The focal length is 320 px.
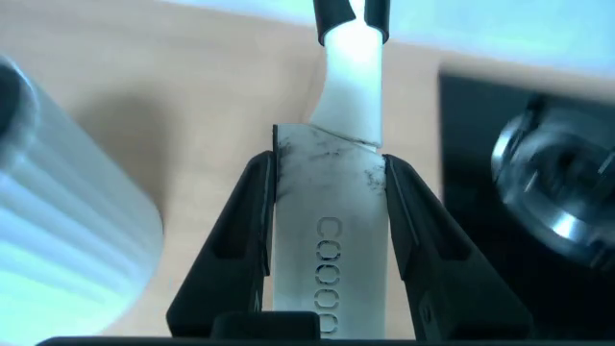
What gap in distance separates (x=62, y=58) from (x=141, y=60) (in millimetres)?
128

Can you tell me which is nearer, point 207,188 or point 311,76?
point 207,188

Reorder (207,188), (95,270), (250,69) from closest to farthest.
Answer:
1. (95,270)
2. (207,188)
3. (250,69)

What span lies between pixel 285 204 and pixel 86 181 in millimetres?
174

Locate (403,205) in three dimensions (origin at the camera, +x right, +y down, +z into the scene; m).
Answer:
(0.032, 0.011, 0.101)

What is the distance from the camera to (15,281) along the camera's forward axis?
0.18 metres

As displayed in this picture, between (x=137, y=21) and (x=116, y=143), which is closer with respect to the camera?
(x=116, y=143)

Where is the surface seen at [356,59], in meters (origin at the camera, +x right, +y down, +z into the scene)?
(0.021, -0.045, 0.126)

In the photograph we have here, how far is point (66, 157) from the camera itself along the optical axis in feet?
0.64

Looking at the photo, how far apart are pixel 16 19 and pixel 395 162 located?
0.78 meters

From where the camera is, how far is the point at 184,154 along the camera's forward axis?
41.3cm

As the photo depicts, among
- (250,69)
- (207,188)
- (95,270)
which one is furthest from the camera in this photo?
(250,69)

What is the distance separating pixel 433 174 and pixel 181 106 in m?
0.38

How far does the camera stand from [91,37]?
0.56 metres

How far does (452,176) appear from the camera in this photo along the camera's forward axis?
0.42 metres

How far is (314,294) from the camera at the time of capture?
0.386 ft

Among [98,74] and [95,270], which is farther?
[98,74]

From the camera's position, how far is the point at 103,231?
23.6 centimetres

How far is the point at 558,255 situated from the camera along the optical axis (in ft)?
1.18

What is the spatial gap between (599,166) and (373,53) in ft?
1.49

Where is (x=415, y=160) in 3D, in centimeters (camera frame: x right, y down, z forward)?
(15.3, -1.4, 43.1)

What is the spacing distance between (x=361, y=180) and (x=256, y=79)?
430mm

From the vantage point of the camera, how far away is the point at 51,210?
18.7 cm
